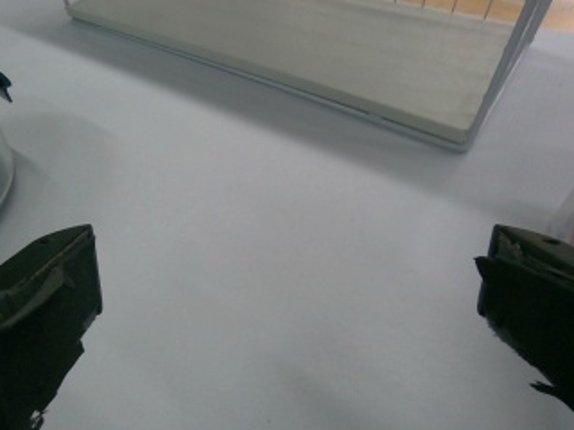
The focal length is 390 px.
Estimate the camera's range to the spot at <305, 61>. approximately 29.0cm
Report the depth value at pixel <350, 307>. approximately 17.9cm
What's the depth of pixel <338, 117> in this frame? approximately 26.9cm
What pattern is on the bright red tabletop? The tabletop isn't red; it's a plain whitish-grey surface.
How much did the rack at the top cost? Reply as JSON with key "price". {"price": "can't tell from the photo"}
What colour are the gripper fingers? Black or very dark
